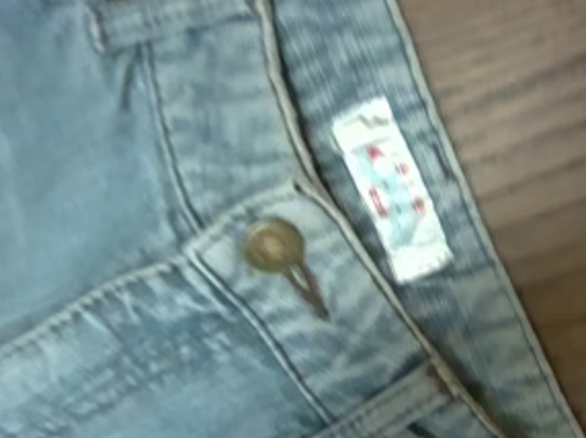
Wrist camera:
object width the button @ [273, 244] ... 1.8 cm
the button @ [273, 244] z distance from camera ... 20.7 cm
